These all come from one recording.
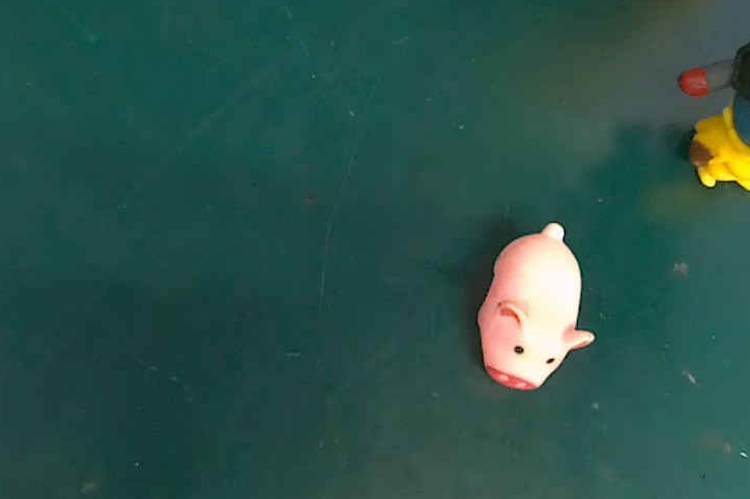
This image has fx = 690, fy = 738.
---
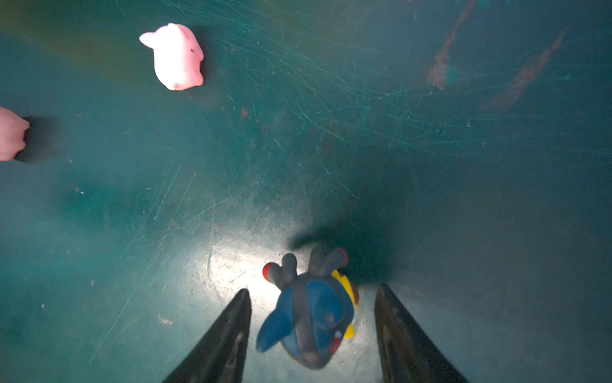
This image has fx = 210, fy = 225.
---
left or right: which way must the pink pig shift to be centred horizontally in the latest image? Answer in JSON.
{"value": "right"}
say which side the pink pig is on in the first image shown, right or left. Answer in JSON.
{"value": "right"}
